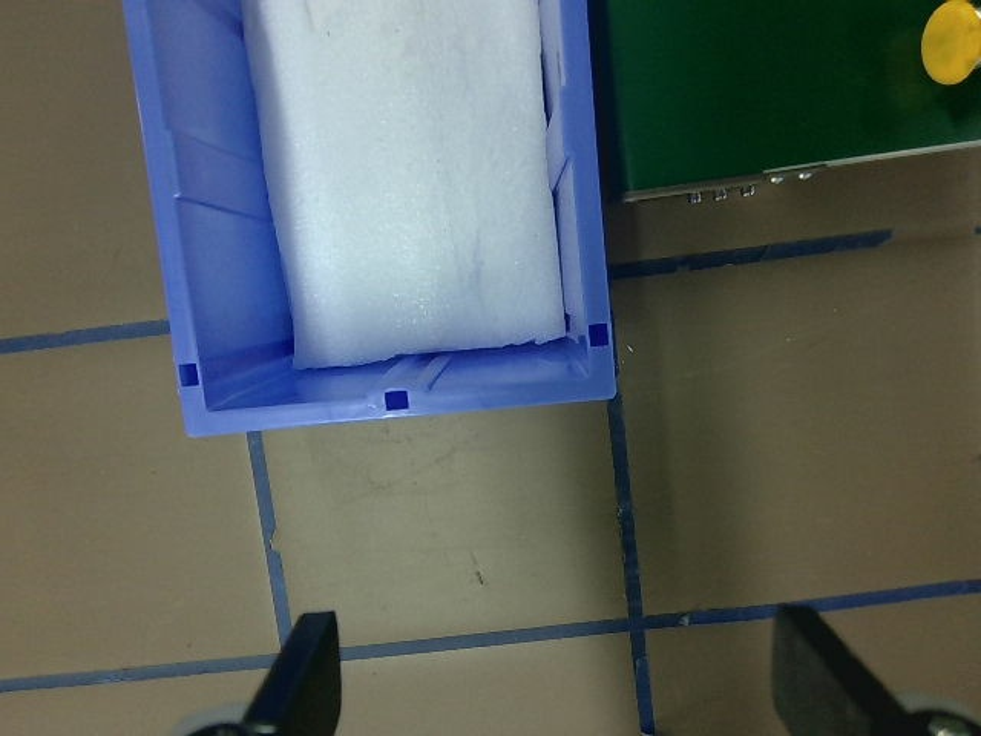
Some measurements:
Prompt: Shift the hand to face the yellow button at pixel (952, 34): how much over and up or down?
Response: right by 8.5 inches, up by 8.0 inches

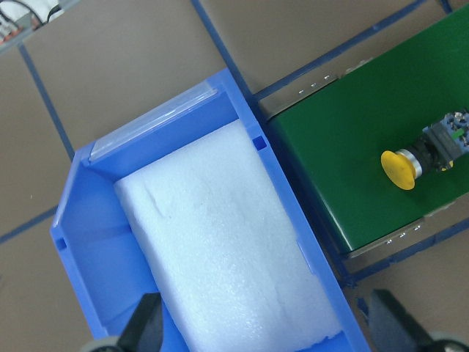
Prompt: Shift the hand to face the yellow button at pixel (398, 166): how much over and up or down?
Response: right by 5.1 inches, up by 2.0 inches

